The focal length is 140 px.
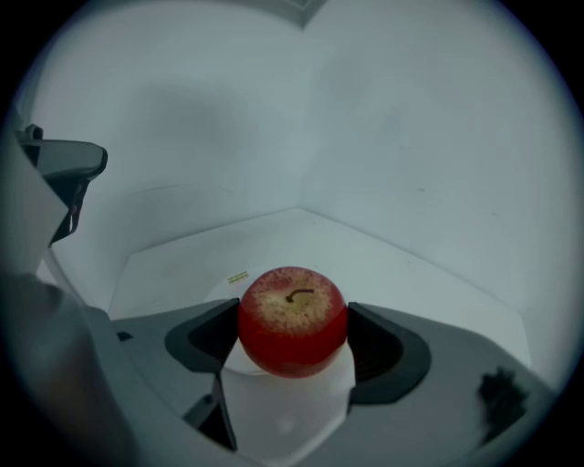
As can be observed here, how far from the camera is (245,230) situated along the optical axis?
1.251ft

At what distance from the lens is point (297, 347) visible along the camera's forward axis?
0.052 metres

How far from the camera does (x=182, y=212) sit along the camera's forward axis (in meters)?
0.330

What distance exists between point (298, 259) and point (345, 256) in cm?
9.8

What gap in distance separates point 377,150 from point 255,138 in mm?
351

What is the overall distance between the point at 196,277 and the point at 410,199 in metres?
0.468

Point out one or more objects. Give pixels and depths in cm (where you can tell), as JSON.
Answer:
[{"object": "plate", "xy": [238, 360]}, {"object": "apple", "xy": [292, 320], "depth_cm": 5.9}]

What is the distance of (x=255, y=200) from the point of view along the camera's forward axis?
1.511ft

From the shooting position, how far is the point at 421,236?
0.820 feet

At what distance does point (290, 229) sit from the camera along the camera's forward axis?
389 mm

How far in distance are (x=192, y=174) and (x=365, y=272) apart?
0.479 m

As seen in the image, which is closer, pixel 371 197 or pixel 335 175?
pixel 371 197

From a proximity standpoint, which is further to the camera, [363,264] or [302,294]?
[363,264]

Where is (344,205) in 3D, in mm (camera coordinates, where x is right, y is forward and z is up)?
(156, 402, 82)

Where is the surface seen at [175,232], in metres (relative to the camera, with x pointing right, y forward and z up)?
(-0.347, 0.335, 0.001)

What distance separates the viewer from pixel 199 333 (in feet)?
0.142

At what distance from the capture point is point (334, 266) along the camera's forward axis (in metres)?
0.251
